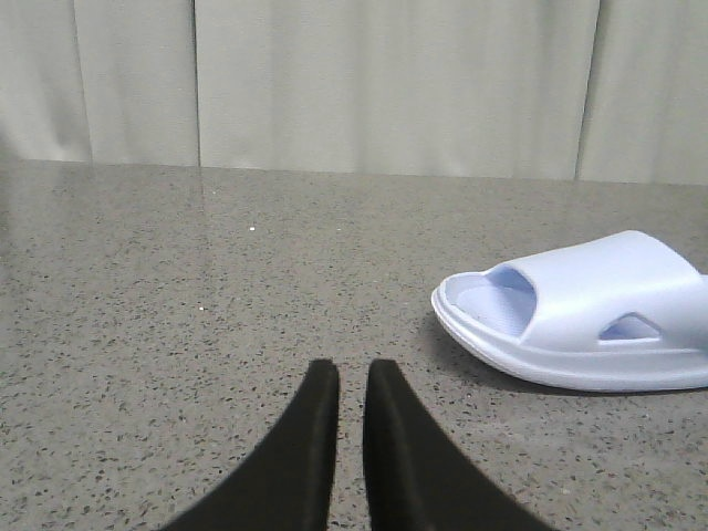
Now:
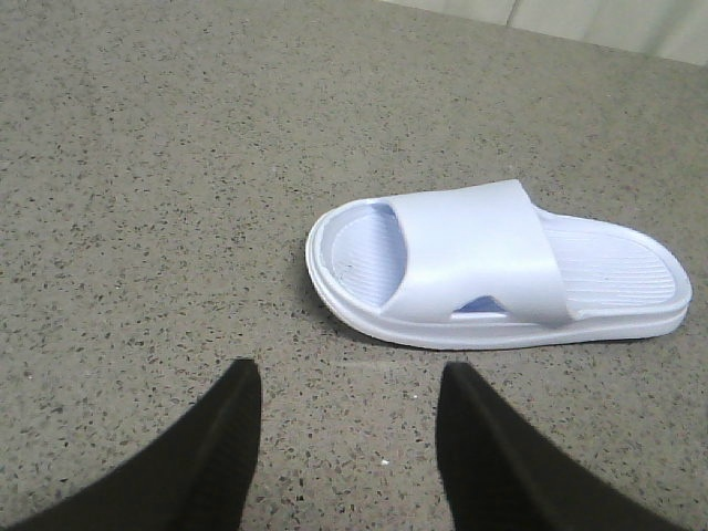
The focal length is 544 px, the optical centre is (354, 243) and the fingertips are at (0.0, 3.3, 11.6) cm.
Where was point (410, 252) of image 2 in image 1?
[539, 291]
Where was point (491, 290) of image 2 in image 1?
[637, 303]
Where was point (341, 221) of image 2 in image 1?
[460, 284]
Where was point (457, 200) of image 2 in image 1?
[580, 251]
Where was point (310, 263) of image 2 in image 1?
[437, 307]
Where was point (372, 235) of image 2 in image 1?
[494, 297]
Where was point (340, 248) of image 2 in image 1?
[464, 303]
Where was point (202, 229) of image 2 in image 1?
[329, 315]
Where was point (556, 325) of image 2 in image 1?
out of view
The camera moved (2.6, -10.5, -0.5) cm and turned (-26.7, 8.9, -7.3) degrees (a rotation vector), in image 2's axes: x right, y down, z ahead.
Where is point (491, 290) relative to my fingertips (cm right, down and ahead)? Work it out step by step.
Match in image 1: (637, 303)
Lens distortion: small
Corrected for the turn = (637, 303) rotated by (26.7, -8.9, 7.3) degrees = (552, 76)
Parallax in y = 76 - 290 = -214 px
Pixels from centre = 76 - 243 = -167 px
Depth = (focal length × move down - pixels from centre × move ahead) / parallax = (544 × (-10.5) - (-167) × (-0.5)) / (-214) = (-5712 - 83.5) / (-214) = -5795.5 / (-214) = 27.1 cm
Right of the camera = (x - centre x) × depth / focal length = (491 - 354) × 27.1 / 544 = 6.8 cm
Down from the camera = (y - centre y) × depth / focal length = (290 - 243) × 27.1 / 544 = 2.3 cm
From the fingertips = (right, down, depth) - fingertips = (6.8, 2.3, 27.1) - (0.0, 3.3, 11.6) = (6.8, -1.0, 15.5) cm
Between the fingers? no
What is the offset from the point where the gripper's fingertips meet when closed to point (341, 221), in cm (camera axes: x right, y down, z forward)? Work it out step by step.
Match in image 1: (460, 284)
Lens distortion: small
Corrected for the turn = (460, 284) rotated by (26.7, -8.9, 7.3) degrees = (388, 30)
Parallax in y = 30 - 221 = -191 px
Pixels from centre = 30 - 243 = -213 px
Depth = (focal length × move down - pixels from centre × move ahead) / parallax = (544 × (-10.5) - (-213) × (-0.5)) / (-191) = (-5712 - 106.5) / (-191) = -5818.5 / (-191) = 30.5 cm
Right of the camera = (x - centre x) × depth / focal length = (341 - 354) × 30.5 / 544 = -0.7 cm
Down from the camera = (y - centre y) × depth / focal length = (221 - 243) × 30.5 / 544 = -1.2 cm
From the fingertips = (right, down, depth) - fingertips = (-0.7, -1.2, 30.5) - (0.0, 3.3, 11.6) = (-0.7, -4.5, 18.9) cm
Between the fingers? no
